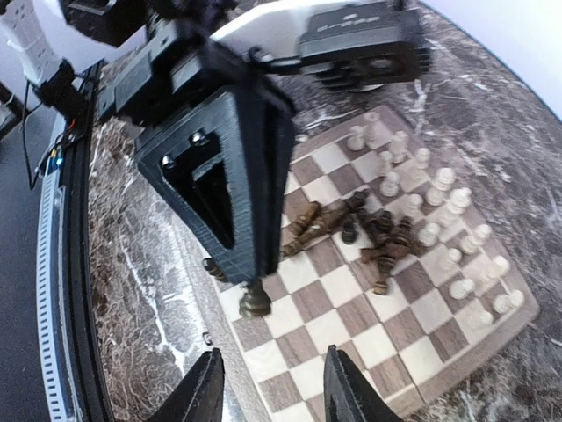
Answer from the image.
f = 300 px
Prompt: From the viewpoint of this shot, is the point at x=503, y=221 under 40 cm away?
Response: yes

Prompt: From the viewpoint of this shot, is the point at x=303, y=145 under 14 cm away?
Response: no

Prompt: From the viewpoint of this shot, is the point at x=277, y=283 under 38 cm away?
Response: yes

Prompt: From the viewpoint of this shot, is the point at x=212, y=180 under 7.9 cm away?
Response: no

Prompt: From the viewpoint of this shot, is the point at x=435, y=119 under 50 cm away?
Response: yes

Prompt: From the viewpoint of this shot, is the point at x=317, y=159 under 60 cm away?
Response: yes

